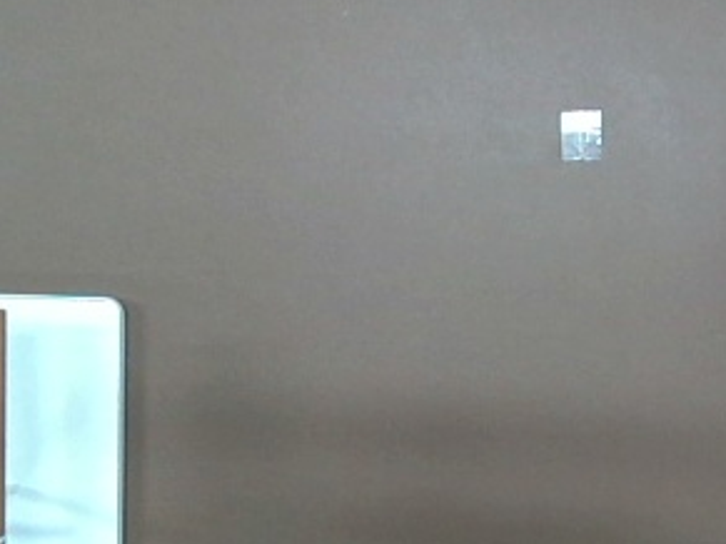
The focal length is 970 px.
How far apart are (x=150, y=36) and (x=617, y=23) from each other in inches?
11.30

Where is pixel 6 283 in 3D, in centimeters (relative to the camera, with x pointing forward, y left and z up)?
(64.2, 21.7, -0.6)

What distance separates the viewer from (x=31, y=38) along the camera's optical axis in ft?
2.071

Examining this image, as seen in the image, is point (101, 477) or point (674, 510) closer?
point (674, 510)

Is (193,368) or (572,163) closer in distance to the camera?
(572,163)

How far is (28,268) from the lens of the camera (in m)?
0.639

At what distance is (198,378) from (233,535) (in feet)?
0.332

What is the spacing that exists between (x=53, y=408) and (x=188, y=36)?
0.802ft

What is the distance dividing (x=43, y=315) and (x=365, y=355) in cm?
20.0

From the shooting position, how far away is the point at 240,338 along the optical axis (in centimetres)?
62.1

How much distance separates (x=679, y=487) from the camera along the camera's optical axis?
0.584 metres

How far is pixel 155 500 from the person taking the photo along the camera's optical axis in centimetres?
63.5

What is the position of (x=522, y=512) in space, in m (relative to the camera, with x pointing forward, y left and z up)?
(0.600, -0.101, -0.151)

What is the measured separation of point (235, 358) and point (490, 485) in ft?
0.580

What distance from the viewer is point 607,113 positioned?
57.8cm

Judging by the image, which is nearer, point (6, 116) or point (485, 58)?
point (485, 58)

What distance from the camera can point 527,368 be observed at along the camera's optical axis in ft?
1.951

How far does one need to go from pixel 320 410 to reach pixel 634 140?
0.257 m

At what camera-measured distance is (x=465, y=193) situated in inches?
23.42

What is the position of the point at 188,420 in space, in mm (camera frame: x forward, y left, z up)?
(629, 105, -92)

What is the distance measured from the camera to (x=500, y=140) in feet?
1.934
